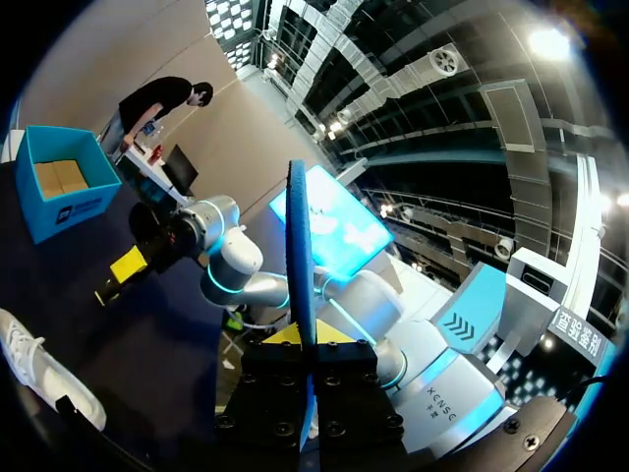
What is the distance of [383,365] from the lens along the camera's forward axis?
372mm

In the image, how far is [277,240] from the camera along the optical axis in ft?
7.435

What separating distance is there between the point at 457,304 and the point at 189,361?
2.205 metres

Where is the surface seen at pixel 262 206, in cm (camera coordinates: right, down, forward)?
(-54.2, -38.1, 220.2)

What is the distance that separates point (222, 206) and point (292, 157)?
6.433 ft

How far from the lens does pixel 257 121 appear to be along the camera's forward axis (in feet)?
6.790

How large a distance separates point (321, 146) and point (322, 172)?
5.508 m

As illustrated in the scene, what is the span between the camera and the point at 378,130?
509.0 cm

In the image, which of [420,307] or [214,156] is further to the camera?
[420,307]

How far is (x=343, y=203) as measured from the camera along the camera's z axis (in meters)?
1.837

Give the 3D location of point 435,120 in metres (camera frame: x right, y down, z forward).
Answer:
(2.704, -2.644, 3.406)

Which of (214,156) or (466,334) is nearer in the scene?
(466,334)

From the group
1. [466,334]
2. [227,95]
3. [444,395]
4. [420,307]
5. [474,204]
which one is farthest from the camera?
[474,204]

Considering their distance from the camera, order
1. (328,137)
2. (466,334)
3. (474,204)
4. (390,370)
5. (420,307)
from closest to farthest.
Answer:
(390,370)
(466,334)
(420,307)
(474,204)
(328,137)

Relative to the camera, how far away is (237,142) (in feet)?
6.777

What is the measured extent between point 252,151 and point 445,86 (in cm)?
372.4

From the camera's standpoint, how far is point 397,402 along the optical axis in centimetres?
32.0

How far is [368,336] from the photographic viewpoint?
0.302 m

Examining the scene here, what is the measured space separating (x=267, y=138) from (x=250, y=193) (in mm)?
668

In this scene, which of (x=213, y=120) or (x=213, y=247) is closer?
(x=213, y=247)

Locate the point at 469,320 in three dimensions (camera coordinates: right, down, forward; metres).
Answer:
(1.480, 0.747, 1.447)

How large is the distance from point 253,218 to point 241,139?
94.0 centimetres

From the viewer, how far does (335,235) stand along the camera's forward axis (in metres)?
1.792
